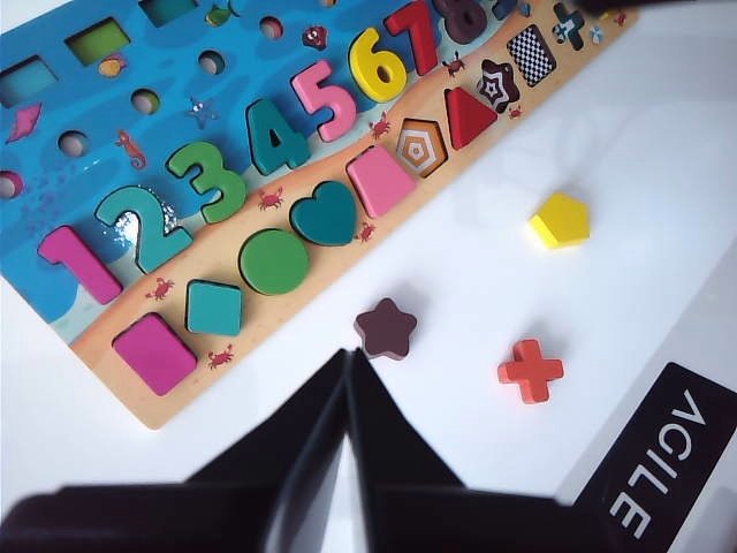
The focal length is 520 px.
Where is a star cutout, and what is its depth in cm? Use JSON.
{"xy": [385, 328], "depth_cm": 27.4}
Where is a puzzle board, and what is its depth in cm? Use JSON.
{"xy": [182, 77], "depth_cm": 25.3}
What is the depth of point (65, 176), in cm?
23.0
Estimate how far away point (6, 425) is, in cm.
22.9
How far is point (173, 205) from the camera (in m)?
0.248
